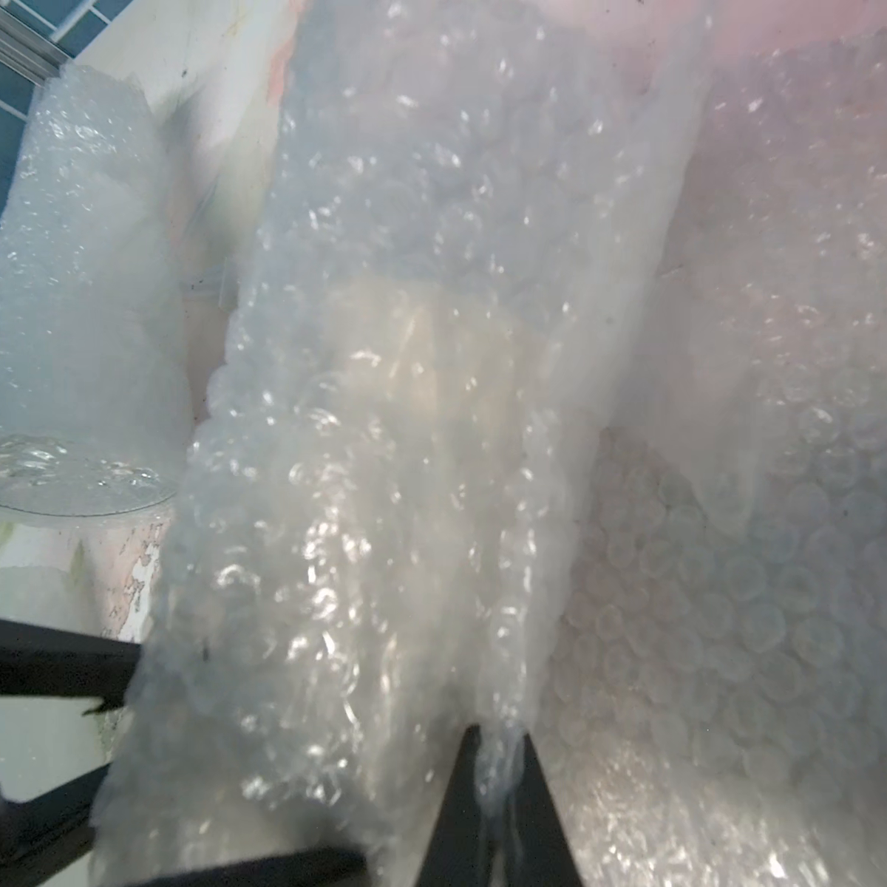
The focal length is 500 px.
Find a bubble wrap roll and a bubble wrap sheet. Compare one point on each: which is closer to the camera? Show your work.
Bubble wrap roll: pixel (66, 432), depth ≈ 20.8 cm
Bubble wrap sheet: pixel (870, 663), depth ≈ 11.2 cm
Comparison: 11.2 < 20.8
Answer: bubble wrap sheet
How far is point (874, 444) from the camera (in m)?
0.118
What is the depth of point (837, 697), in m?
0.114
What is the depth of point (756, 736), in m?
0.120
